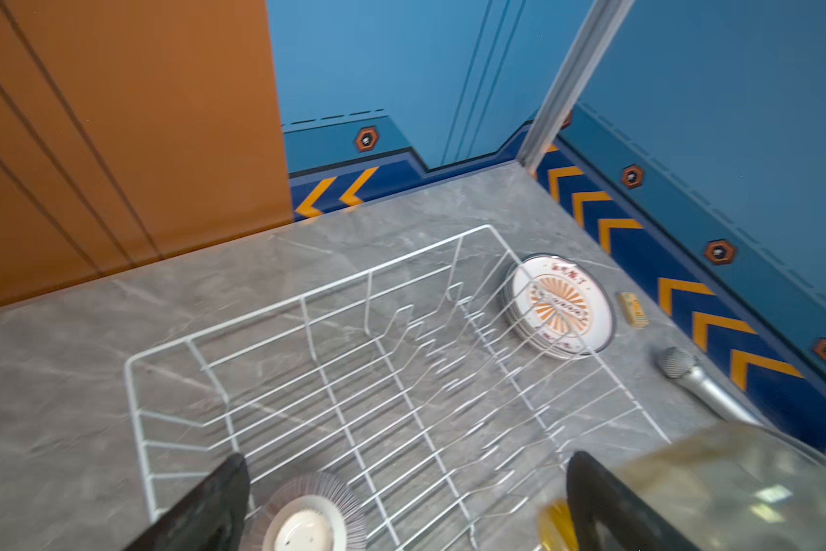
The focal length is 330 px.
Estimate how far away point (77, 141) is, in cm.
34.2
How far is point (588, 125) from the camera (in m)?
0.693
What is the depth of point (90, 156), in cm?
35.5
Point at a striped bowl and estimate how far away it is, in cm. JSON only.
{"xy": [303, 535], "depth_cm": 27.9}
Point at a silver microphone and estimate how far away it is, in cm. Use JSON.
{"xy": [696, 377], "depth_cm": 50.4}
